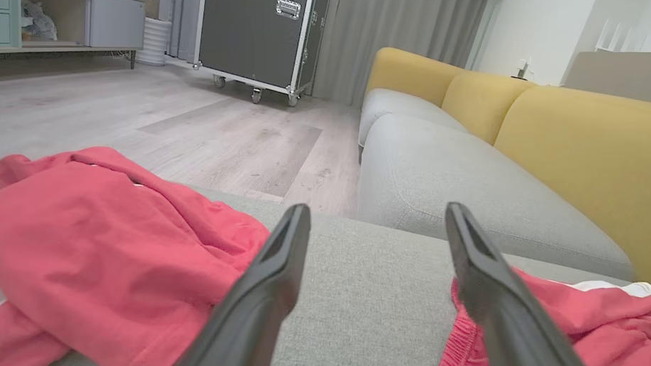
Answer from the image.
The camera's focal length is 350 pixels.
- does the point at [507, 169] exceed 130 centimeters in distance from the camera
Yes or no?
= no
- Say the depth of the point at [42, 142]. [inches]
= 51.1
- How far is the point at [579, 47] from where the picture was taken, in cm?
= 159.1
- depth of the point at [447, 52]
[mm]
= 3416
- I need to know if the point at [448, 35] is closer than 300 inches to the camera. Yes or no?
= yes
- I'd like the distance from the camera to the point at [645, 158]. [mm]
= 720
